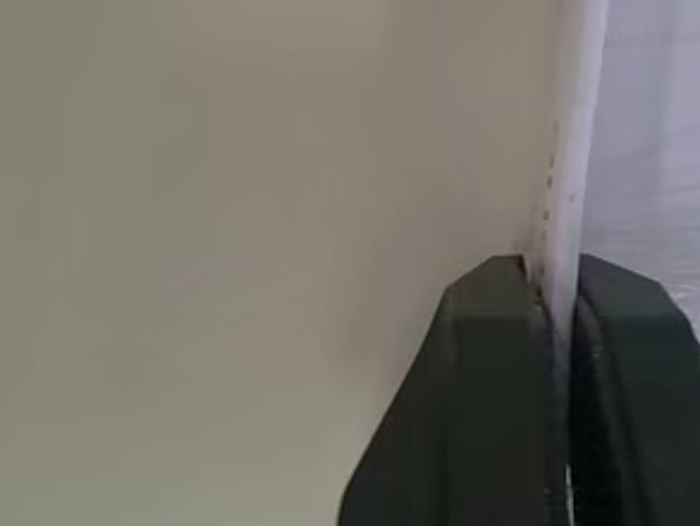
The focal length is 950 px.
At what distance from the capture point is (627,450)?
0.065 m

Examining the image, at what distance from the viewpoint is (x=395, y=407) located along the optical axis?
0.071 metres

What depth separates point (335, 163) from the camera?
0.110m

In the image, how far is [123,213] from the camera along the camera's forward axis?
0.113m

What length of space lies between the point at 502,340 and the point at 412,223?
0.038 metres

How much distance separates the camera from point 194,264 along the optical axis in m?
0.112

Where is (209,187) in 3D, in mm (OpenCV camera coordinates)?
(-16, -9, 111)

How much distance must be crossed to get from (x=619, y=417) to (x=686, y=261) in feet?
0.152

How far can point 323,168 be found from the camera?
0.110m

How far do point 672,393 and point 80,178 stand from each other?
73 millimetres

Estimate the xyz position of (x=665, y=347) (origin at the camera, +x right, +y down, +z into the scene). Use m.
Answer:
(0.025, 0.007, 0.073)

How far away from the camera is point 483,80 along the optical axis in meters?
0.107

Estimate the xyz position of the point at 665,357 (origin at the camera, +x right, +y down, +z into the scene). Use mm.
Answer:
(25, 7, 72)

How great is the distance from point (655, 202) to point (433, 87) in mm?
29

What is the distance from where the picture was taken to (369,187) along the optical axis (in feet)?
0.359

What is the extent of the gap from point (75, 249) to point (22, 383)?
0.017m

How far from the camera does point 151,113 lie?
111 mm

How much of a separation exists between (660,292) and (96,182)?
2.59 inches
